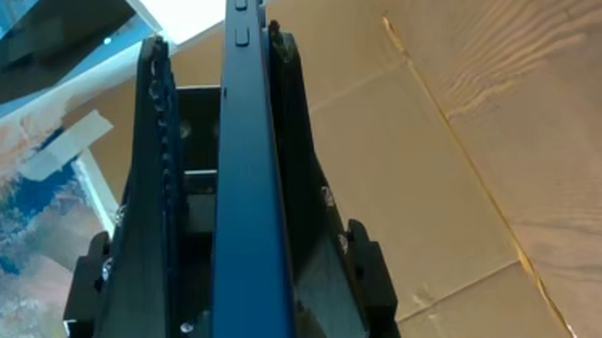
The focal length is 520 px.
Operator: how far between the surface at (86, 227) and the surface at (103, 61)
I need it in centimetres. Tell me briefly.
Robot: Straight-line distance, the surface at (86, 227) to the surface at (103, 61): 30.4cm.
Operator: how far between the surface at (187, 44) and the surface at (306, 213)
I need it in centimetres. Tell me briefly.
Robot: Straight-line distance, the surface at (187, 44) to the surface at (306, 213): 86.1cm.
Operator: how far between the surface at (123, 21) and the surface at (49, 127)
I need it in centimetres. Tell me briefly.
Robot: Straight-line distance, the surface at (123, 21) to the surface at (49, 127): 24.7cm.
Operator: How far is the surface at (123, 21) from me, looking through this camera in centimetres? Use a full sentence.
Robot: The camera sees the surface at (123, 21) at a depth of 86.0cm.
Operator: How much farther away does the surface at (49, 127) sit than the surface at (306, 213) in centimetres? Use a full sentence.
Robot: The distance from the camera to the surface at (49, 127) exceeds that to the surface at (306, 213) by 79.4cm.
